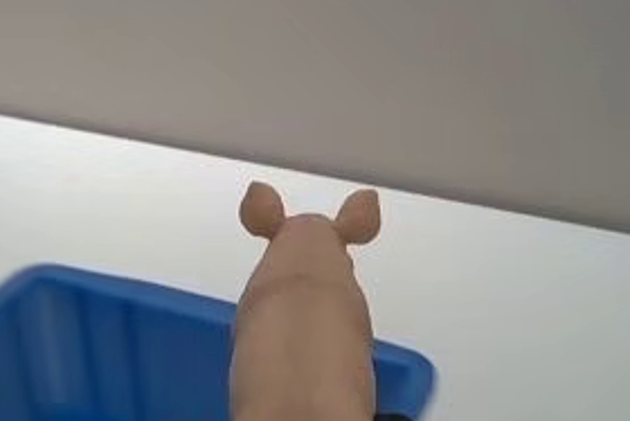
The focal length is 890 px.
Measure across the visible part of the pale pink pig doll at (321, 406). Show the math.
True size ~ 2.5 cm
Edge pixels: (231, 401), (372, 409)
Apparent size = sqrt((372 - 231)**2 + (409 - 401)**2) = 141 px
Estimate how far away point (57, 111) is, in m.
0.689
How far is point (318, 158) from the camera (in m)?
0.612
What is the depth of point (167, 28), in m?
0.612
